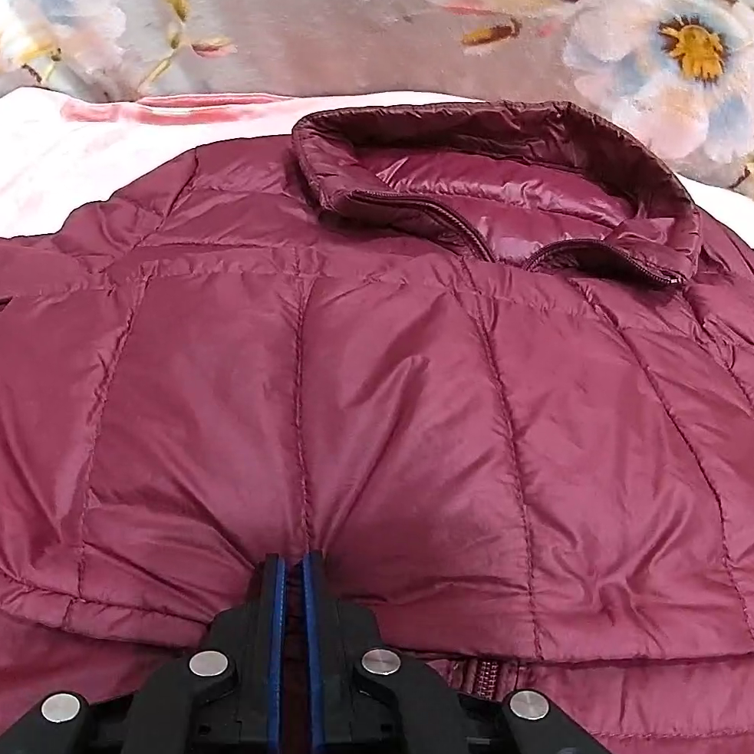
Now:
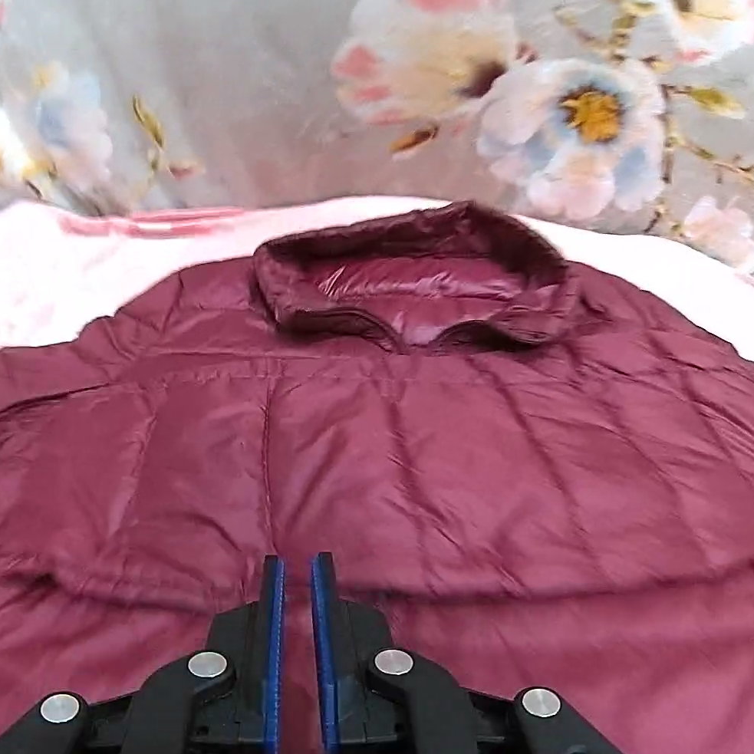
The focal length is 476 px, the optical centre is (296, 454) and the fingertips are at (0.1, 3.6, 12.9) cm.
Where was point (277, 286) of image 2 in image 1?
[324, 166]
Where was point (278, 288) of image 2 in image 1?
[326, 169]
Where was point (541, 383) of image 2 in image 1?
[666, 335]
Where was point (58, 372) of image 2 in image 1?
[28, 265]
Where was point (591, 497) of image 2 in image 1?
[738, 506]
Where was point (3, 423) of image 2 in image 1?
out of view
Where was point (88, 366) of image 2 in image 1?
[68, 258]
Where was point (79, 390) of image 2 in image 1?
[51, 288]
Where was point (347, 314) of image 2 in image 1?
[417, 207]
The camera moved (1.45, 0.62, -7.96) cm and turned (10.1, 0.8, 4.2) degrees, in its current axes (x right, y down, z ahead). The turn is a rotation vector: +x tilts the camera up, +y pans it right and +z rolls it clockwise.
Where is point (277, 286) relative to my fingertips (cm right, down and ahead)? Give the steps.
Same point in image 1: (324, 166)
Lens distortion: significant, but it mostly cancels in the depth
Without the rotation = (324, 166) rotated by (-10.1, -0.8, -4.2) degrees = (299, 270)
Disparity in x = 299 - 277 = 22 px
Pixels from centre = 299 - 296 = 3 px
Depth = (focal length * move right - pixels from centre * move ahead) / disparity = (476 * 1.45 - 3 * (-7.96)) / 22 = (690.2 - (-23.88)) / 22 = 714.08 / 22 = 32.5 cm
Right of the camera ~ -1.4 cm
Down from the camera ~ -12.0 cm
Offset = (right, down, depth) - fingertips = (-1.4, -12.0, 32.5) - (0.1, 3.6, 12.9) = (-1.5, -15.6, 19.6) cm
Between the fingers? no
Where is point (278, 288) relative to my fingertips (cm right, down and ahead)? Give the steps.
Same point in image 1: (326, 169)
Lens distortion: significant, but it mostly cancels in the depth
Without the rotation = (326, 169) rotated by (-10.1, -0.8, -4.2) degrees = (301, 272)
Disparity in x = 301 - 278 = 23 px
Pixels from centre = 301 - 296 = 5 px
Depth = (focal length * move right - pixels from centre * move ahead) / disparity = (476 * 1.45 - 5 * (-7.96)) / 23 = (690.2 - (-39.8)) / 23 = 730 / 23 = 31.7 cm
Right of the camera ~ -1.2 cm
Down from the camera ~ -11.6 cm
Offset = (right, down, depth) - fingertips = (-1.2, -11.6, 31.7) - (0.1, 3.6, 12.9) = (-1.3, -15.2, 18.8) cm
Between the fingers? no
